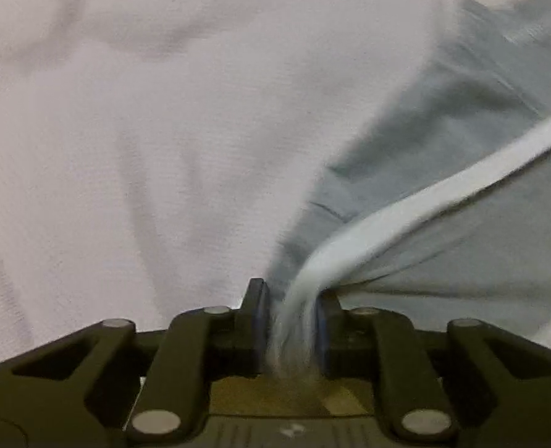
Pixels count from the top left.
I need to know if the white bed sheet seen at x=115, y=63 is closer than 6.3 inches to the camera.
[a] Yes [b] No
[b] No
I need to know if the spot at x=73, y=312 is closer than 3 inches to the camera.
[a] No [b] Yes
[a] No
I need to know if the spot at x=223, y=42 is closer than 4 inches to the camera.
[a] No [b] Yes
[a] No
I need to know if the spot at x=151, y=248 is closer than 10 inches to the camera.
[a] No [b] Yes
[b] Yes
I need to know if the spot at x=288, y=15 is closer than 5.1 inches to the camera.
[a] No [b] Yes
[a] No
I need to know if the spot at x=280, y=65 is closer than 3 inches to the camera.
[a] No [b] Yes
[a] No
